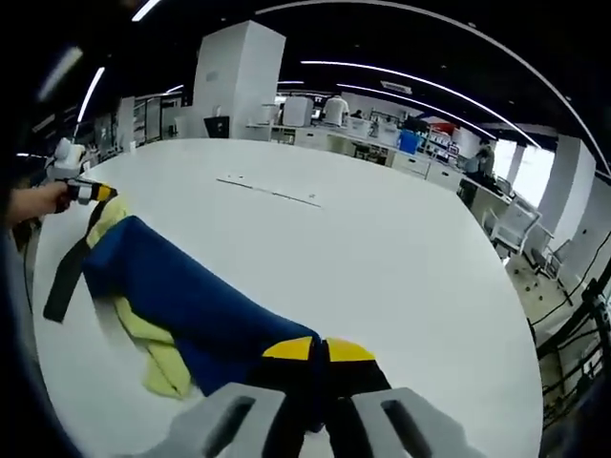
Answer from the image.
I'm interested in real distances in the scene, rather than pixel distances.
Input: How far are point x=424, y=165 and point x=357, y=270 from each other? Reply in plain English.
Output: Point x=424, y=165 and point x=357, y=270 sit about 2063 millimeters from each other.
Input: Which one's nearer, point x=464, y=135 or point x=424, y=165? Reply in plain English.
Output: Between point x=464, y=135 and point x=424, y=165, the one that comes first in depth is point x=424, y=165.
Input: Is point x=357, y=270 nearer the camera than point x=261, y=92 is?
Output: yep
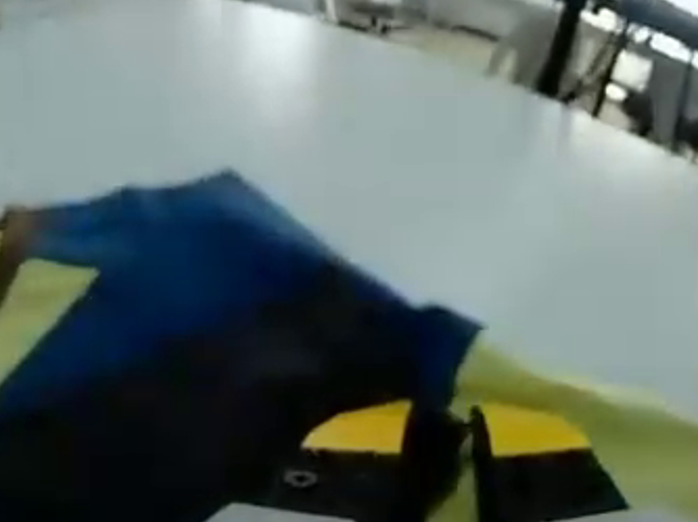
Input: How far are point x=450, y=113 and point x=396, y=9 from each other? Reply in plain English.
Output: Point x=450, y=113 and point x=396, y=9 sit about 3286 millimeters from each other.
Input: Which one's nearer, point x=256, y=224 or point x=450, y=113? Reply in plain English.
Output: Between point x=256, y=224 and point x=450, y=113, the one that comes first in depth is point x=256, y=224.
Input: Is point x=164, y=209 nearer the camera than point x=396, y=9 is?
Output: yep
